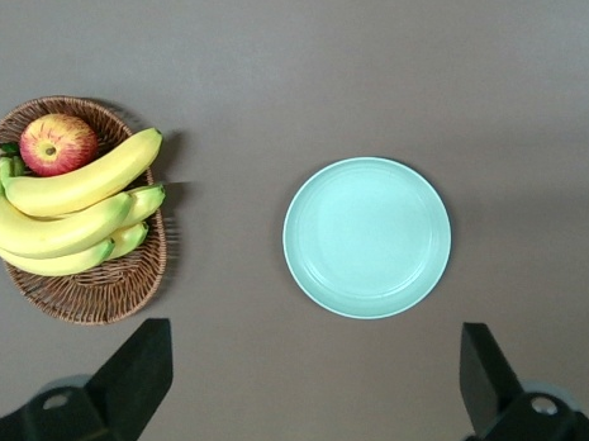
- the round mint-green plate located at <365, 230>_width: 7.8 inches.
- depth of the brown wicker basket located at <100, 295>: 24.2 inches.
